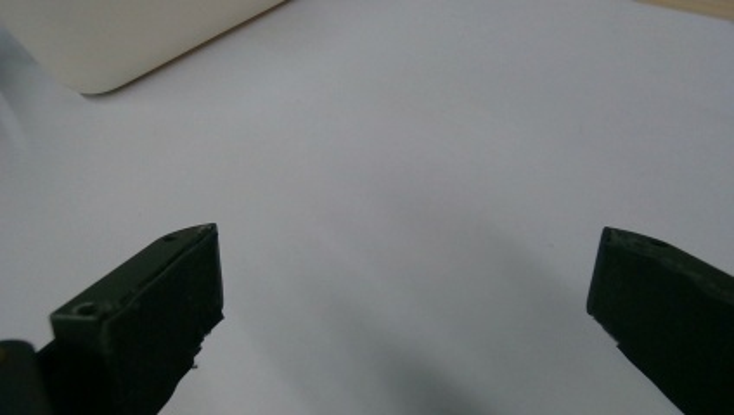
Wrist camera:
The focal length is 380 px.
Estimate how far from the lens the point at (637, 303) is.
About 2.9 inches.
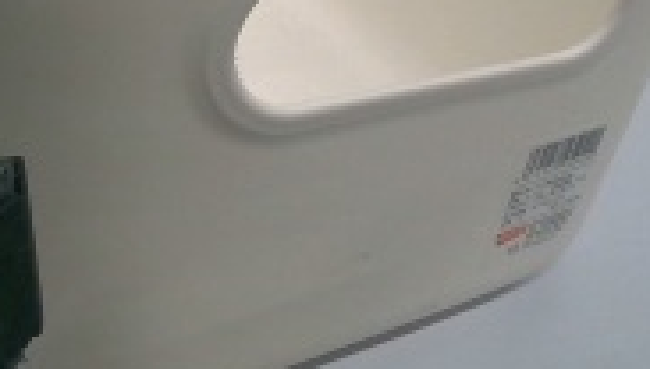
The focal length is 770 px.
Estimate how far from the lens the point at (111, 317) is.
About 6.4 inches.
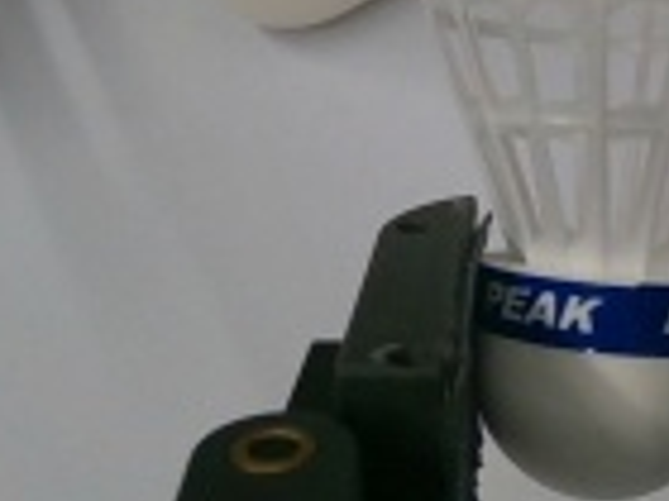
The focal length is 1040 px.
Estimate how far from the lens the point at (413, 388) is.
About 2.8 inches.
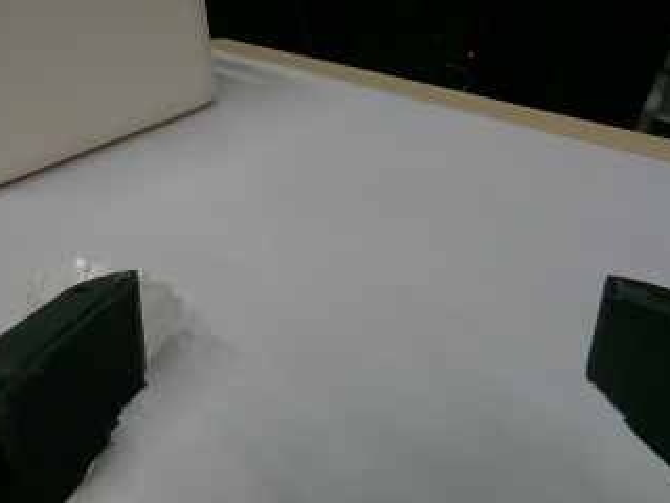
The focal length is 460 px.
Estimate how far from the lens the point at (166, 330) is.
About 8.4 inches.
